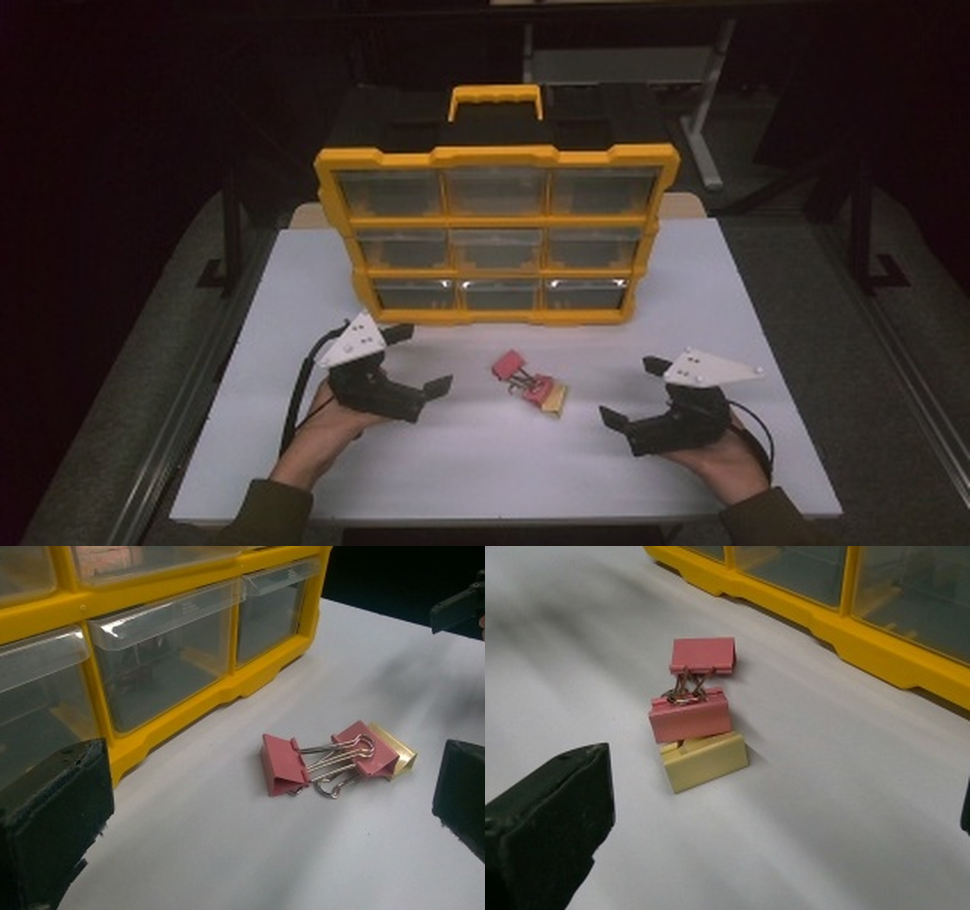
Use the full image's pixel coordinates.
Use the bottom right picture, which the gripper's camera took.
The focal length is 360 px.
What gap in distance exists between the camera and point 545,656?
293 mm

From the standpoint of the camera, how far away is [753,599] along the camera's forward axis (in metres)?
0.29

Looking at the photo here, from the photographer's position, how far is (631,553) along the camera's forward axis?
42.9cm

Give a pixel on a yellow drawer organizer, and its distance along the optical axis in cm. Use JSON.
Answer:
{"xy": [899, 614], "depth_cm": 20.9}

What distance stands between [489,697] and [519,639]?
0.07 m

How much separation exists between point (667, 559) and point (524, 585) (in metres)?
0.16

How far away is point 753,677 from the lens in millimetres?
243

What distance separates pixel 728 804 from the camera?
0.583ft

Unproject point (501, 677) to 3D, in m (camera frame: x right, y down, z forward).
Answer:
(-0.169, -0.038, 0.279)

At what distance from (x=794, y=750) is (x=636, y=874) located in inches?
3.91

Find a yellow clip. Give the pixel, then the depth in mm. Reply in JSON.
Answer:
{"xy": [702, 761], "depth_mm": 181}

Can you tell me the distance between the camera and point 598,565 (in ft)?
1.36

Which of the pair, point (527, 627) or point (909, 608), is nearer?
point (909, 608)

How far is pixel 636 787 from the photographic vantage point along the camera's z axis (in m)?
0.19

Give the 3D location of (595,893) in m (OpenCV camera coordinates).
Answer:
(-0.056, 0.071, 0.156)

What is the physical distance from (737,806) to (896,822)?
2.93 inches

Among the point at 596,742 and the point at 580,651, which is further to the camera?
the point at 580,651

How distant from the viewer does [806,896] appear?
14.4 cm

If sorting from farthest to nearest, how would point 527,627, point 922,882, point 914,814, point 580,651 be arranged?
point 527,627
point 580,651
point 914,814
point 922,882
